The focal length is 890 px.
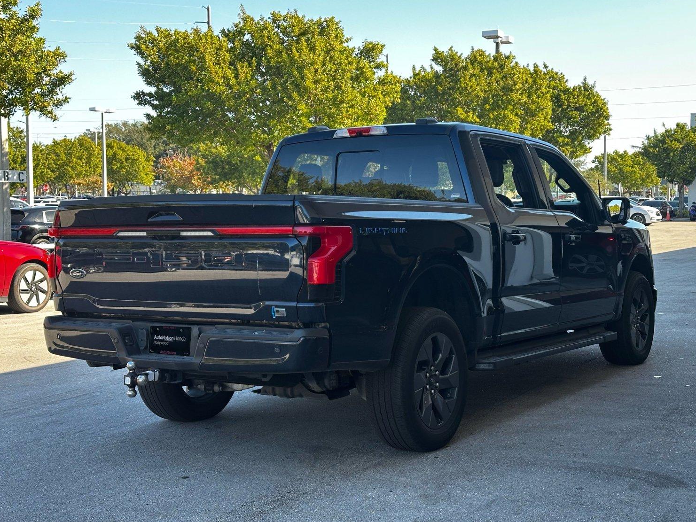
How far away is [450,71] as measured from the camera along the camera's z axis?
4895 cm

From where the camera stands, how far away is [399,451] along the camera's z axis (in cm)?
550

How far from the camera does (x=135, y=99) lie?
36.4m

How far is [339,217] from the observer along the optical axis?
15.4 feet

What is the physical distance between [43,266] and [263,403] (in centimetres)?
779

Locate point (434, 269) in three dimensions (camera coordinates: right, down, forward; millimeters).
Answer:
(536, 52, 5499)

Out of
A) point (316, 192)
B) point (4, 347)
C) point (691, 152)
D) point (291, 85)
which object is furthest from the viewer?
point (691, 152)

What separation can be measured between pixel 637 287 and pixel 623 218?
0.75 meters

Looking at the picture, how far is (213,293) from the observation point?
4.82m

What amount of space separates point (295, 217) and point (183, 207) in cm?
70

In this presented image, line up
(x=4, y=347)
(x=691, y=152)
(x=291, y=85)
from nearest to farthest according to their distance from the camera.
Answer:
(x=4, y=347) → (x=291, y=85) → (x=691, y=152)

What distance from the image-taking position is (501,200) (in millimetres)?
6354

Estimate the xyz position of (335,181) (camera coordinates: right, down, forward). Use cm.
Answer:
(-9, -60, 669)

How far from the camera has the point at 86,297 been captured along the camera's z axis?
537cm

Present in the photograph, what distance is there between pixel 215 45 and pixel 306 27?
12.2 ft

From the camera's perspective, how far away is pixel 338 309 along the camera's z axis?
4.67 meters

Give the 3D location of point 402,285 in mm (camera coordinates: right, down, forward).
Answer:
(309, 142, 5075)

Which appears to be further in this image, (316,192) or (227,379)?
(316,192)

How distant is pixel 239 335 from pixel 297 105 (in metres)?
30.5

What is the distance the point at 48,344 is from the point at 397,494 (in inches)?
96.4

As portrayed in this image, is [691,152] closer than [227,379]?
No

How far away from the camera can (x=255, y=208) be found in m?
4.66
